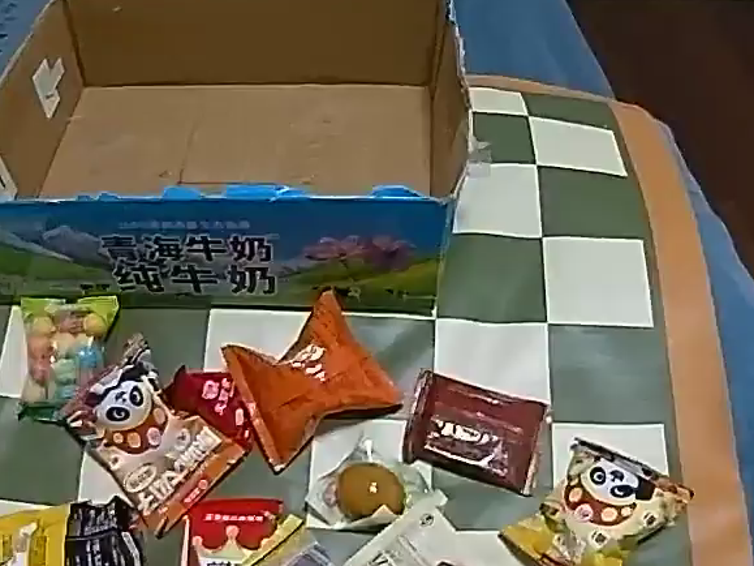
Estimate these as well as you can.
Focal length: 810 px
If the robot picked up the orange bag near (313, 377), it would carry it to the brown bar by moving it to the right in the frame.
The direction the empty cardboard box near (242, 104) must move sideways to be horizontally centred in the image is right.
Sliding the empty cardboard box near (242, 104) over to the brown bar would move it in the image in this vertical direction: down.
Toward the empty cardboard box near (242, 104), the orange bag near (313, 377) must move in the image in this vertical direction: up.
